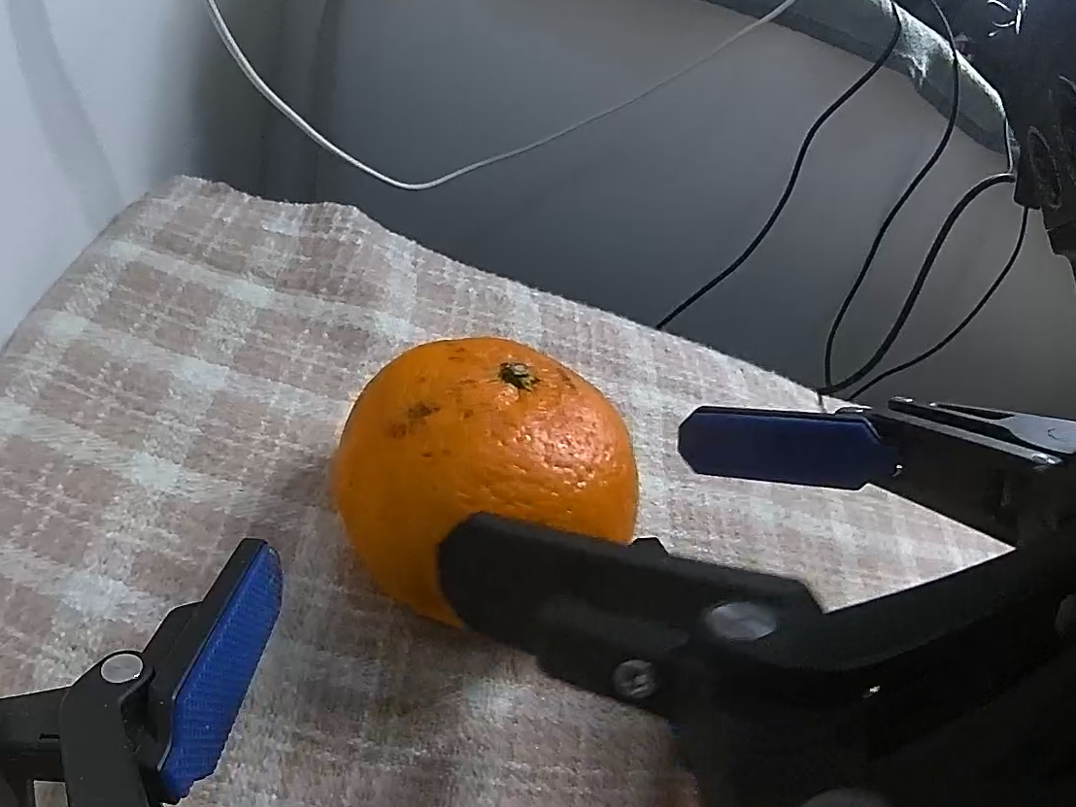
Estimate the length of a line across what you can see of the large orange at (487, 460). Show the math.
Actual span ≈ 6.7 cm
Edge pixels: (346, 534), (607, 399)
Span in pixels = √((607 - 346)² + (534 - 399)²) = 294 px
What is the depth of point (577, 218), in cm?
36.3
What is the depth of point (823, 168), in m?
0.304
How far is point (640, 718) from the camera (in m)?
0.136
